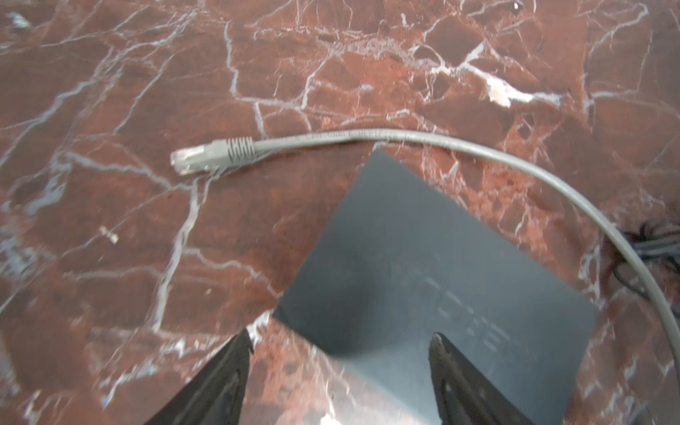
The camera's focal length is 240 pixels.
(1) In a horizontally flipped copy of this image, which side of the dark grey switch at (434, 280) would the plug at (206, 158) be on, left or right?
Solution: right
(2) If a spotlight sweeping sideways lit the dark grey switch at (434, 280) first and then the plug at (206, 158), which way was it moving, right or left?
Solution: left
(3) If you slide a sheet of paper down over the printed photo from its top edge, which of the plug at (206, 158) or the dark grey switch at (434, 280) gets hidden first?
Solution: the plug
